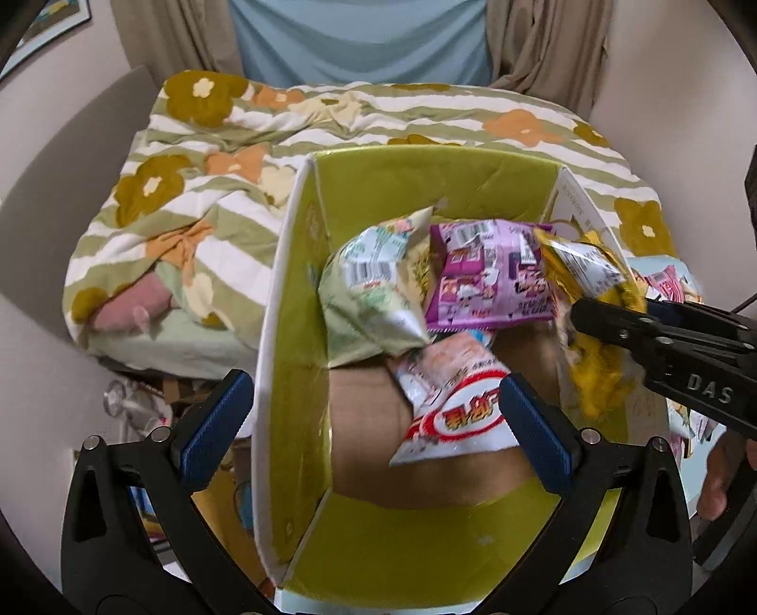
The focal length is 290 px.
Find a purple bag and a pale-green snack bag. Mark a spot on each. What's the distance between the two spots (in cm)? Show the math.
Purple bag: at (492, 285), depth ≈ 21.3 cm
Pale-green snack bag: at (374, 283), depth ≈ 19.9 cm
Gap across the image ≈ 9.1 cm
Depth gap = 21.3 − 19.9 = 1.4 cm
Distance = √(gap across the image² + depth gap²) = √(9.1² + 1.4²) = 9.2 cm
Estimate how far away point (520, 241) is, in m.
0.209
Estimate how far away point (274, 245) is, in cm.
50.6
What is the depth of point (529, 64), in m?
0.824
